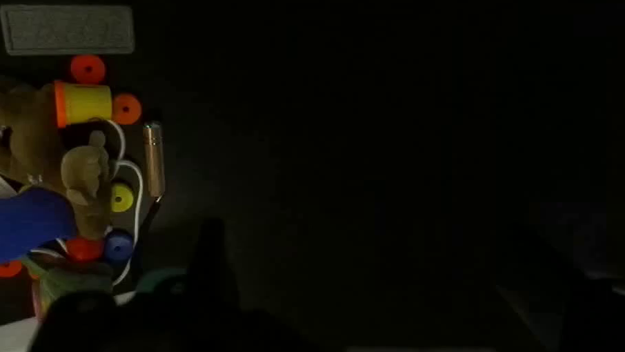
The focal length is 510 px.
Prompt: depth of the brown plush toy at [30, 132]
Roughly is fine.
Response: About 19 in

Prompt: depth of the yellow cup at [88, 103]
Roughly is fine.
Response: About 20 in

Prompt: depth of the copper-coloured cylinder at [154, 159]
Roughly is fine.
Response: About 23 in

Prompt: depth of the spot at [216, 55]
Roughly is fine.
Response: About 22 in

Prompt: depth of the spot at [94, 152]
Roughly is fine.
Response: About 20 in

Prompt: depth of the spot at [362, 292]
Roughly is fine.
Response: About 31 in

